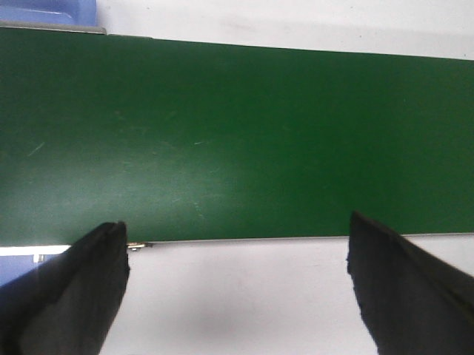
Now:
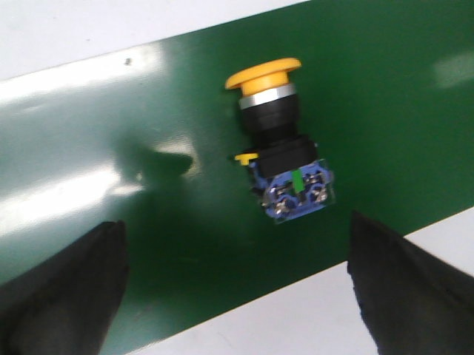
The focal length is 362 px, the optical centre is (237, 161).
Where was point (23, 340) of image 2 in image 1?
on the gripper
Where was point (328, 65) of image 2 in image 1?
out of view
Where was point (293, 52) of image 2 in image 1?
out of view
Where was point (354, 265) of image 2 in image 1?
on the gripper
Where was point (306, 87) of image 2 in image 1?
out of view
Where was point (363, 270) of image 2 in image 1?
on the gripper
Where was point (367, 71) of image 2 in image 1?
out of view
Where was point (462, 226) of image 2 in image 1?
out of view
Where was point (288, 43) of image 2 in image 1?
out of view
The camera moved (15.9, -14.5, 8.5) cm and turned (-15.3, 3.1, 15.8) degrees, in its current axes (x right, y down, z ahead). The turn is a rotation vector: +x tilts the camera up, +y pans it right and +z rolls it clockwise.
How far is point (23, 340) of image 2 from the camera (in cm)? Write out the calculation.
In image 1: it moves with the camera, so can't triangulate
Depth ≈ 6.4 cm
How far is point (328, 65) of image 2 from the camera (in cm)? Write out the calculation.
In image 1: out of view, so can't triangulate
Depth ≈ 19.7 cm
